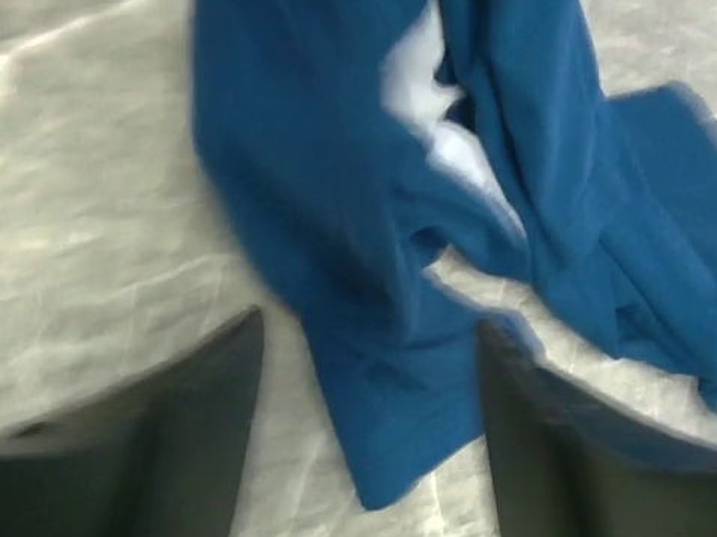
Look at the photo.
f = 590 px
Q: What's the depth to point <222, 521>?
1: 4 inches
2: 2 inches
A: 1
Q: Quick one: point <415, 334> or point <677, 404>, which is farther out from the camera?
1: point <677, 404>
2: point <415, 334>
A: 1
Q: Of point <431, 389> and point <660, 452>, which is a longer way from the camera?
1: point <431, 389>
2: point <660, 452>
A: 1
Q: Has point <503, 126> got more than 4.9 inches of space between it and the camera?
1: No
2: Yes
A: 2
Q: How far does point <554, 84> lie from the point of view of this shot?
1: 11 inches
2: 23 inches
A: 1
